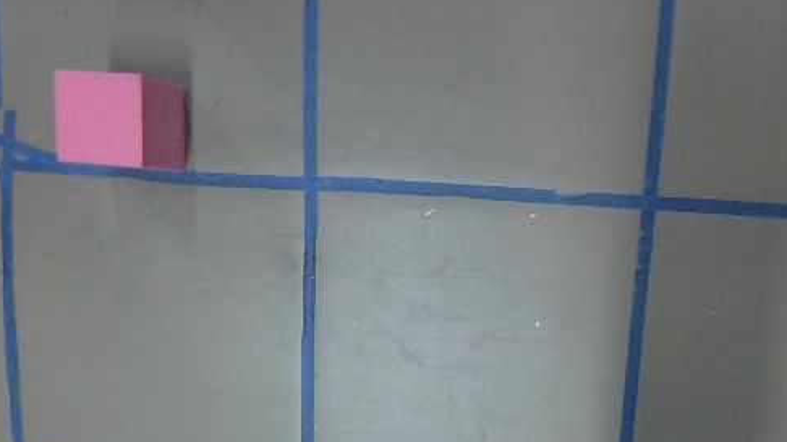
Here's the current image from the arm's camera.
In a selfie-style mirrored version of this photo, is the pinkish-red block at (x=117, y=119) on the right side?
[1] yes
[2] no
1
Want the pinkish-red block at (x=117, y=119) farther from the image centre? Push it from which side, left or right?
[1] right
[2] left
1
